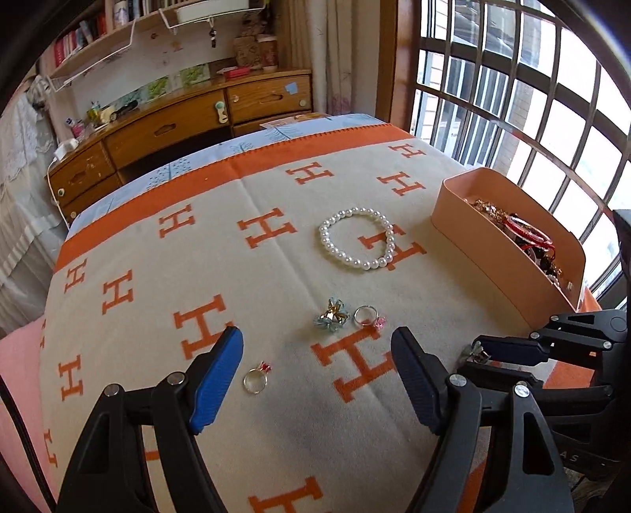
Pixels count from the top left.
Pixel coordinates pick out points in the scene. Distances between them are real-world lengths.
range point (380, 250) to point (353, 97) - 0.921 meters.
distance point (275, 454) to point (308, 332) - 0.087 meters.
distance from camera to point (275, 454) - 0.113 meters.
closer to camera (point (308, 332) vs point (380, 250)) - Point (308, 332).
